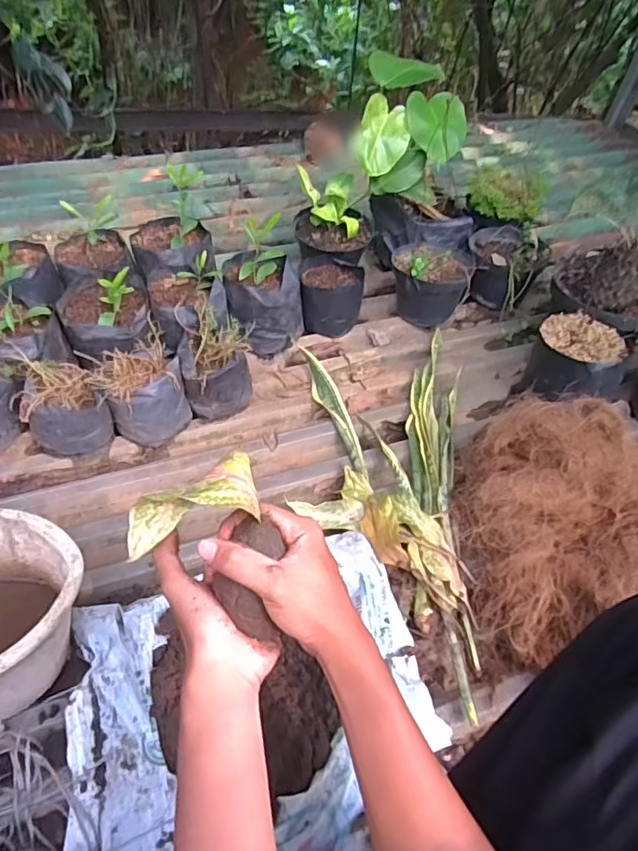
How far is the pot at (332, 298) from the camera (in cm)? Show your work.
Edge pixels: (332, 259), (332, 338)
True size ≈ 16.5 cm
Size in the image = 338 - 259 = 79 px
Focal length ≈ 560 px
Distance from the camera = focal length · true size / size in the image = 560 · 16.5 / 79 = 117.0 cm
